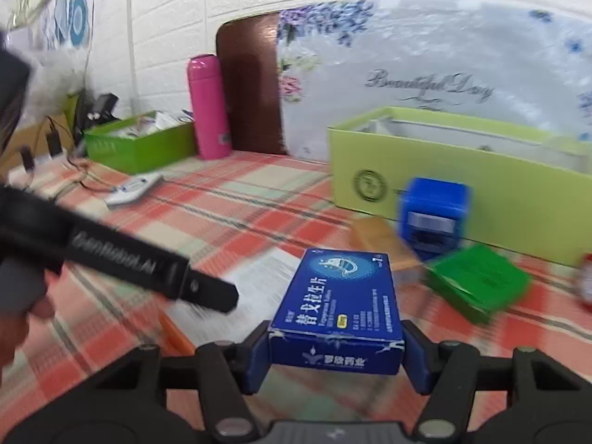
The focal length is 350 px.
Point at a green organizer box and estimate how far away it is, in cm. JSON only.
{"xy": [128, 155], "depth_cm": 52.4}
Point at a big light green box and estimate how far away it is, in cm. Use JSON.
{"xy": [531, 208], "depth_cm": 26.5}
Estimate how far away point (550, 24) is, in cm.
29.1
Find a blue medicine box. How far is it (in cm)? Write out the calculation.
Pixel: (335, 319)
Opposite edges: (280, 305), (398, 315)
Size in the image = sqrt((398 - 280)**2 + (315 - 305)**2) = 118 px
Physical size ~ 4.6 cm
Distance = focal length * physical size / size in the image = 350 * 4.6 / 118 = 13.6 cm
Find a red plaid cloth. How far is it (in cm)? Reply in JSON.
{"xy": [218, 212], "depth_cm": 38.6}
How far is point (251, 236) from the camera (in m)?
0.341
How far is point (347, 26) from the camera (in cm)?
42.3
